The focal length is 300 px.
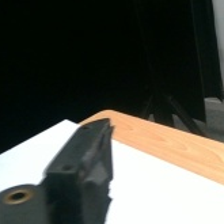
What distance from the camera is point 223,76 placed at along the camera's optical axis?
1784mm

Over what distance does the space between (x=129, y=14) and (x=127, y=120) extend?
0.930 meters

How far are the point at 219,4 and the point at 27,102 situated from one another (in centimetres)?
113.9

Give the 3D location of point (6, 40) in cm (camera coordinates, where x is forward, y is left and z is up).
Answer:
(113.5, 36.2, 25.2)

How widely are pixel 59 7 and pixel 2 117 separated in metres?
0.471

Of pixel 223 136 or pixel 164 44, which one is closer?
pixel 164 44

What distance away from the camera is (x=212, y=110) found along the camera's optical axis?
1789 millimetres

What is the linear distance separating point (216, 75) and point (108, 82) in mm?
777

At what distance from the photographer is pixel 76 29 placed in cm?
127.4

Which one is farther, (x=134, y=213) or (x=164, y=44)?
(x=164, y=44)

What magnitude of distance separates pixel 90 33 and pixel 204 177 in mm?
1061

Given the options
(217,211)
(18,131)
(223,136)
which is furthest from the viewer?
(223,136)

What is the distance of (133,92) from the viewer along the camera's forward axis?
150.6 cm

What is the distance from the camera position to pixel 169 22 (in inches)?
51.31

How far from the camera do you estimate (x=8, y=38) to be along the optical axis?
3.729 feet

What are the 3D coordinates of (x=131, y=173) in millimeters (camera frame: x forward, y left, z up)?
(410, -28, -85)

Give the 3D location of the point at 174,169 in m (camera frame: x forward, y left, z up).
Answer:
(0.388, -0.085, -0.077)

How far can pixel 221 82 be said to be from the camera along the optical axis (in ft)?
5.890

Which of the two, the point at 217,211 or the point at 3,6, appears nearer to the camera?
the point at 217,211

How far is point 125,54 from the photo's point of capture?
1434 millimetres

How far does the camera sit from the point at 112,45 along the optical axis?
1.382m

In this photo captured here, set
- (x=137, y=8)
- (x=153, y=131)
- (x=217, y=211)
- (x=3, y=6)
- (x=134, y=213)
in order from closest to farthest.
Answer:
(x=217, y=211)
(x=134, y=213)
(x=153, y=131)
(x=3, y=6)
(x=137, y=8)

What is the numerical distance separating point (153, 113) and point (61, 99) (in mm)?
519
